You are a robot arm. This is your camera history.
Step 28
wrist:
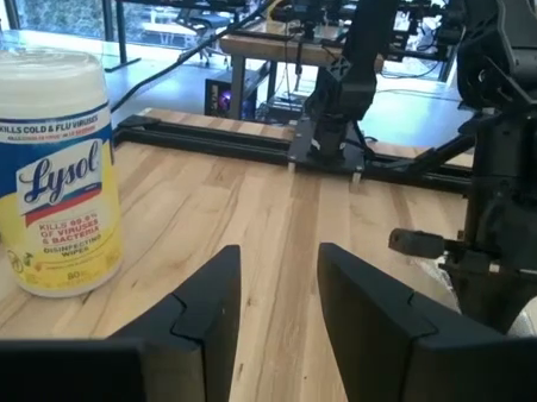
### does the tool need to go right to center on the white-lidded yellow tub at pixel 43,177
no

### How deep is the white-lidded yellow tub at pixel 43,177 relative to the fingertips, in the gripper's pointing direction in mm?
approx. 191 millimeters

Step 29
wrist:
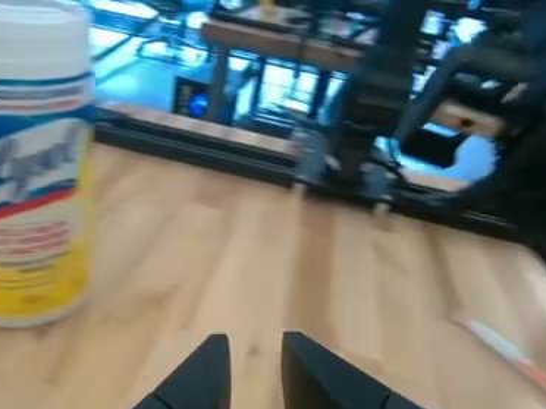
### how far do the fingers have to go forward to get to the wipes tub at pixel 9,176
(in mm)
approx. 186 millimeters

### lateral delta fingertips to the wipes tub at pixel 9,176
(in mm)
133 millimeters left

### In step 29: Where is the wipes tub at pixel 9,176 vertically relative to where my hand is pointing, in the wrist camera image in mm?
11 millimeters up

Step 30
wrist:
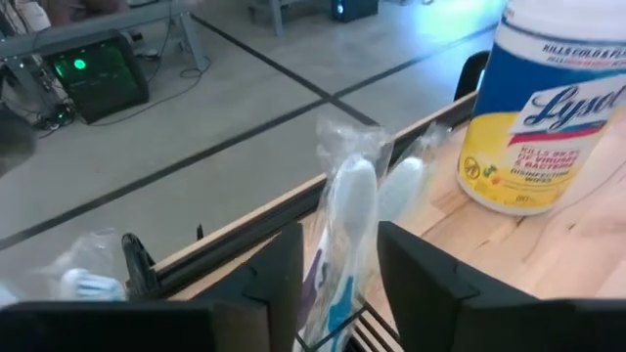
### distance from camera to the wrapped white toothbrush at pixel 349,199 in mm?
approx. 138 millimeters

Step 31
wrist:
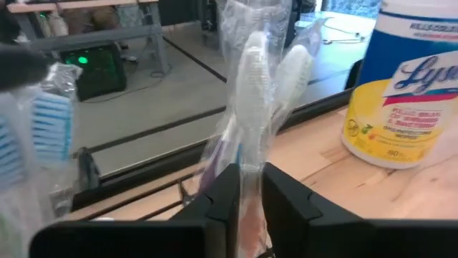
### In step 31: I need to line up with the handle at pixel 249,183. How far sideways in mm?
2 millimeters left

